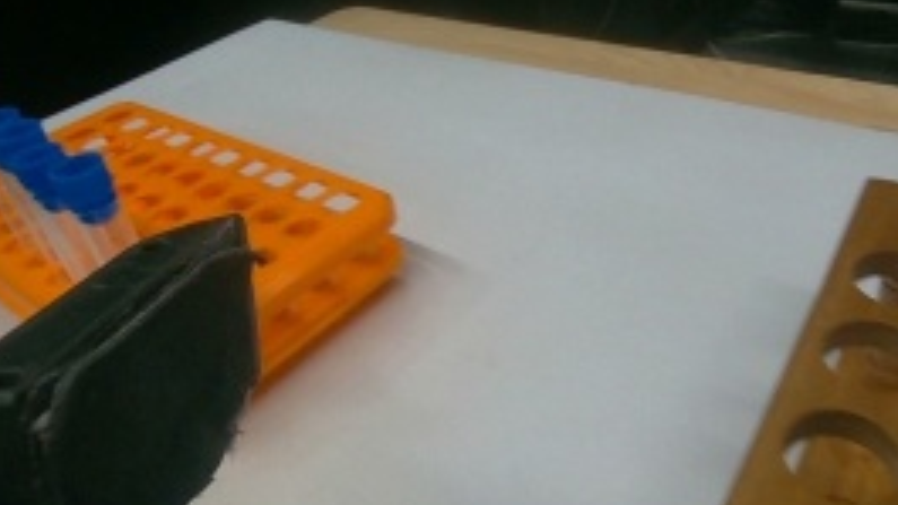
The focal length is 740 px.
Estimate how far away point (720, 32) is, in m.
2.077
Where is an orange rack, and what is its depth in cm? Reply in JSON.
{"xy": [191, 174], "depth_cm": 36.1}
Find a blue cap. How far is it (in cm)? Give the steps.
Position in the image: (83, 177)
Opposite edges: (74, 156), (96, 223)
Span in pixels = sqrt((96 - 74)**2 + (223 - 156)**2) = 71 px
Actual span ~ 2.2 cm
Distance = focal length * actual span / span in pixels = 740 * 2.2 / 71 = 22.9 cm
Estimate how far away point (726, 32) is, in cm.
210.3
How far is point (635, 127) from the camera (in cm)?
44.3
